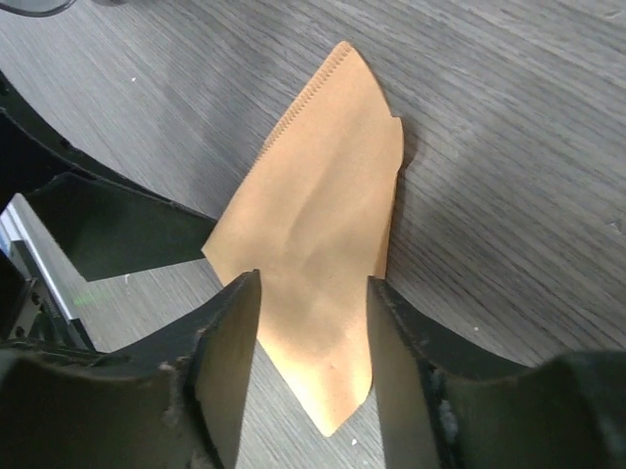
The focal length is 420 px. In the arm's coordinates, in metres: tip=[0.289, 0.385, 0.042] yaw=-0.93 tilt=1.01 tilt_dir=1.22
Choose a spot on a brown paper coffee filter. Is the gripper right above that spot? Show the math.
Brown paper coffee filter: at (300, 230)
Going straight down, the gripper lands at: (350, 274)
Gap right in the picture ≈ -0.025 m
Gap up in the picture ≈ 0.016 m
Picture right, in the arm's axes = (cos(yaw), sin(yaw)) = (cos(-0.93), sin(-0.93)) = (0.598, -0.802)
Picture up, in the arm's axes = (-sin(yaw), cos(yaw)) = (0.802, 0.598)
Move = gap right · picture right + gap up · picture up = -0.025 · (0.598, -0.802) + 0.016 · (0.802, 0.598) = (-0.002, 0.030) m
Target = tip + move = (0.289, 0.385) + (-0.002, 0.030) = (0.287, 0.415) m
Distance to move = √((-0.002)² + 0.030²) = 0.030 m
Lined up (within 0.02 m)? 0.030 ≥ 0.02, so no
